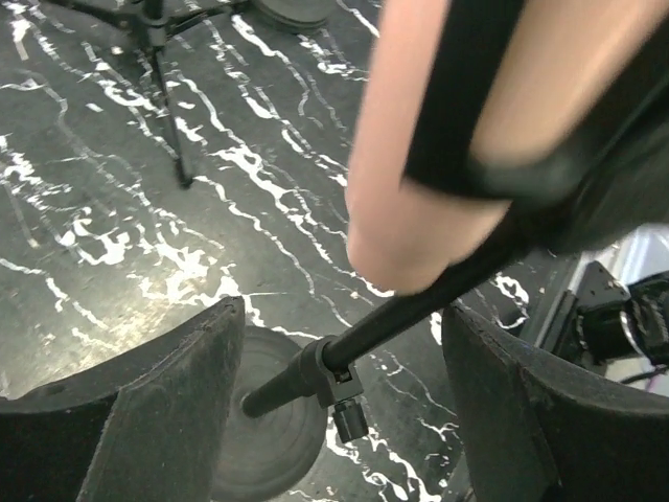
Say the depth of pixel <156, 228>. (in cm) Answer in JSON.
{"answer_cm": 33.8}
Figure out whether pixel <290, 419> or pixel <586, 203> is nearer the camera. Answer in JSON.
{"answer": "pixel <586, 203>"}
From the camera, how far is pixel <100, 304>, in cm? Answer in JSON.
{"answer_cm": 30.6}
How far is pixel <303, 306> from where the picture was taken, in cm? Answer in JSON.
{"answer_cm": 36.8}
Say whether pixel <476, 343> is located less than 20 centimeters from the camera that shot this. Answer in JSON.
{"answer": true}
Calculate the distance from pixel <586, 203> to pixel <100, 304>. (in cm) Answer in JSON.
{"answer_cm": 30.9}
Give the 3D distance separating pixel <156, 228> and pixel <466, 374>. (in cm) Answer in JSON.
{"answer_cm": 28.0}
